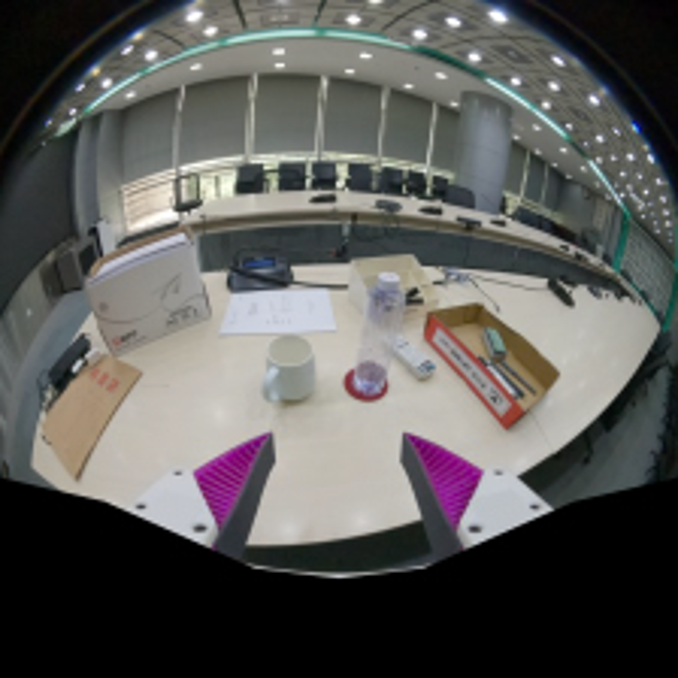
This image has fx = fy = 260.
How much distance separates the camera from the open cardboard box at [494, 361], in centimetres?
Close to 59.3 centimetres.
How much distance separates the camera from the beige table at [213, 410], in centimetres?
Close to 44.4 centimetres.
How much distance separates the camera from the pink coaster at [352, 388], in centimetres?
Close to 51.4 centimetres.
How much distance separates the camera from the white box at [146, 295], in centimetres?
Close to 49.8 centimetres.
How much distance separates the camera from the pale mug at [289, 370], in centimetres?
Close to 42.2 centimetres.
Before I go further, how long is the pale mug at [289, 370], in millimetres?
It measures roughly 113 millimetres.
